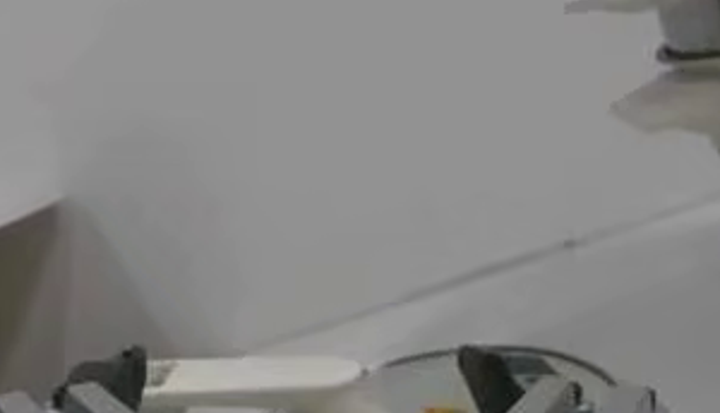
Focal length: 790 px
(1) How far does the point at (157, 291) lie from the point of view of this shot (cm)?
Solution: 73.6 cm
(2) Find the depth of the point at (104, 10). I need it in cm.
Solution: 68.4 cm
(3) What's the distance from my viewpoint to the point at (577, 255) (cm)?
Solution: 66.9 cm
(4) quick check: the point at (574, 291) or the point at (582, 200) closer to cam?
Solution: The point at (574, 291)
